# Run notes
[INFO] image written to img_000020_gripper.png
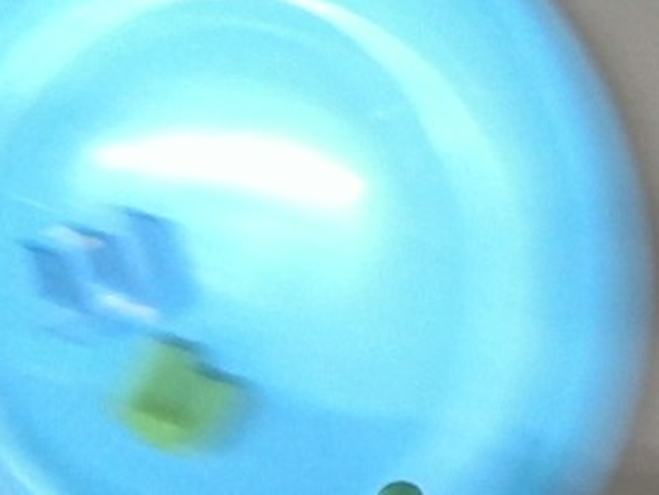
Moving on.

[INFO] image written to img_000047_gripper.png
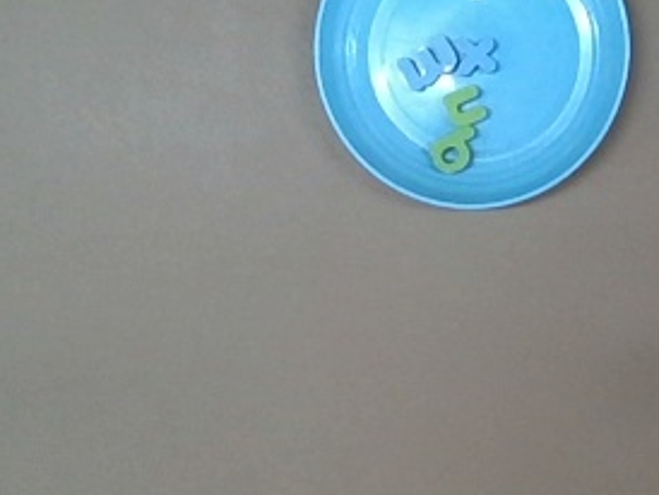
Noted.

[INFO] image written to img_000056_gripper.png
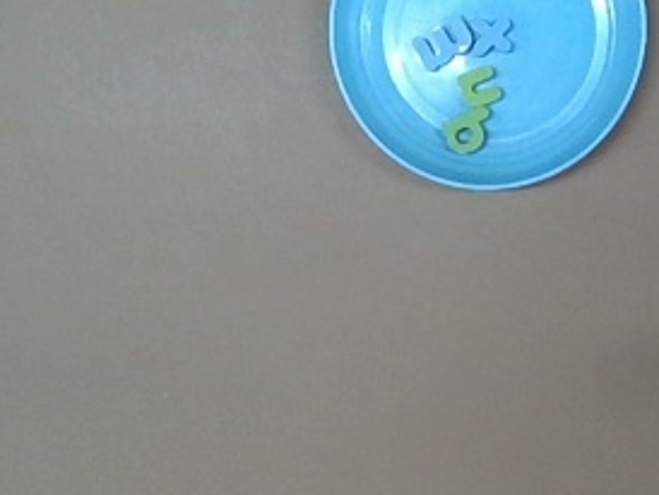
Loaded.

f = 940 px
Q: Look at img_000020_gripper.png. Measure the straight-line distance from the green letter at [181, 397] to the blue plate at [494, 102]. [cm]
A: 10.3
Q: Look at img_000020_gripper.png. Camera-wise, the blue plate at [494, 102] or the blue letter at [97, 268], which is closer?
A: blue plate
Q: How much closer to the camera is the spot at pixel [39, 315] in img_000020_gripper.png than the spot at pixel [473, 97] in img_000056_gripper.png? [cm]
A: 35.3
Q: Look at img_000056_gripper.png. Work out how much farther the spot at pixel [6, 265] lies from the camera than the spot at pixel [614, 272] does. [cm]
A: 9.2
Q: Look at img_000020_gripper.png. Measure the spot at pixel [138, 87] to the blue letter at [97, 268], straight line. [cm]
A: 4.5
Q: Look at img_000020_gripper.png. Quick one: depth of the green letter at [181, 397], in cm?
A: 23.3
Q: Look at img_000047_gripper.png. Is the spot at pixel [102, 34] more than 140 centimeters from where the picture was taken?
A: no
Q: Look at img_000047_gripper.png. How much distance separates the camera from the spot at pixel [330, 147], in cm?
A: 62.9
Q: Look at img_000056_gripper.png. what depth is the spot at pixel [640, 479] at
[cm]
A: 60.9
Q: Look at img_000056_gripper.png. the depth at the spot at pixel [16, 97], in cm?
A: 67.3
